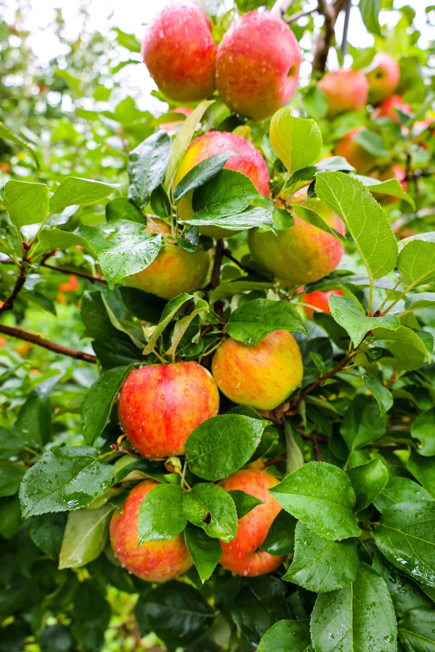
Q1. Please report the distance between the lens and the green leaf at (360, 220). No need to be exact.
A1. Roughly 36 centimeters

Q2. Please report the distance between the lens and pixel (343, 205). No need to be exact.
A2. Roughly 36 centimeters

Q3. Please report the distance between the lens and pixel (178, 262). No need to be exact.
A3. Roughly 43 centimeters

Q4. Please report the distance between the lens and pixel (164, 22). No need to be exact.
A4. Roughly 48 centimeters

